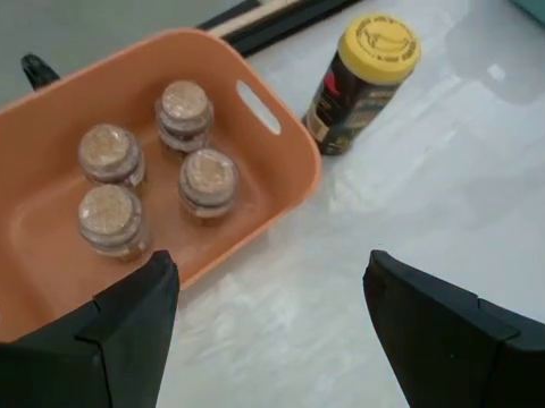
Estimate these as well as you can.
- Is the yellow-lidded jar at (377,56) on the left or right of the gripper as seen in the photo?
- right
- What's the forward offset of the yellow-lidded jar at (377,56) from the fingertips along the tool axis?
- approximately 14.5 centimetres
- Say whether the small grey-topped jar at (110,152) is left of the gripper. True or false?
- true
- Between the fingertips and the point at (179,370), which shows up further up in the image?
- the fingertips
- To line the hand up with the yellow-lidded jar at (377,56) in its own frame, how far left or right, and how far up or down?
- right: 7.6 centimetres, up: 6.6 centimetres
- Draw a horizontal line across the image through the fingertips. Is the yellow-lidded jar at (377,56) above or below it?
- above
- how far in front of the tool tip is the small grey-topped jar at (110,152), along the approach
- approximately 13.0 centimetres
